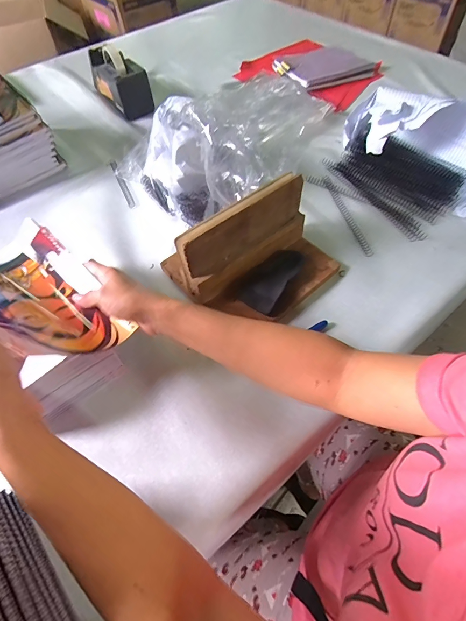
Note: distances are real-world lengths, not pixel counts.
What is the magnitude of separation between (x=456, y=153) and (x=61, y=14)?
70.35 inches

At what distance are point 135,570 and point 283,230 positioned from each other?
43.9 cm

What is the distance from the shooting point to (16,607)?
260 millimetres

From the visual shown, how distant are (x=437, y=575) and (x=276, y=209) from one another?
1.360 feet

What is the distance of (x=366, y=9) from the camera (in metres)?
1.539

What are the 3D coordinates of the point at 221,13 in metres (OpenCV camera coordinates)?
(-0.046, -1.191, 1.345)

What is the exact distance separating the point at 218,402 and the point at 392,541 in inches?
8.77

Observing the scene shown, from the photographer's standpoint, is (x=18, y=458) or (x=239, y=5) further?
(x=239, y=5)

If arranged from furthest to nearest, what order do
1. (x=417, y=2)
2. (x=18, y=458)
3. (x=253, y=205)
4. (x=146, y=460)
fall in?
(x=417, y=2) → (x=253, y=205) → (x=146, y=460) → (x=18, y=458)

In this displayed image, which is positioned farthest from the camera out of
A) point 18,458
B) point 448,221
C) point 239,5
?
point 239,5

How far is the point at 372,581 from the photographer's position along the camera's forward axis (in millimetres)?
250

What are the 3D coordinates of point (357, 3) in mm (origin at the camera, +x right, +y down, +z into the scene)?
(569, -1402, 1531)

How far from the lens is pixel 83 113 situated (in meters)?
0.790

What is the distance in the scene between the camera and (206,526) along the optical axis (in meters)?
0.358

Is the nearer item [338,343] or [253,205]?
[338,343]

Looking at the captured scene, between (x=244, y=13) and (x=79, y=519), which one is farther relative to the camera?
(x=244, y=13)

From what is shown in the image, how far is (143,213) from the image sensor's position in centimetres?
62.0

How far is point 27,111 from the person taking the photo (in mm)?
625

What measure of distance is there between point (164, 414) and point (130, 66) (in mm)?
775

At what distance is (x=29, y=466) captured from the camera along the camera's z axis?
0.243 metres

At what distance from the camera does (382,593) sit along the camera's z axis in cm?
23.8

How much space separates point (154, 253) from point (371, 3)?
1.758m

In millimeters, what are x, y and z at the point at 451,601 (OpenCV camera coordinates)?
(129, 172, 198)
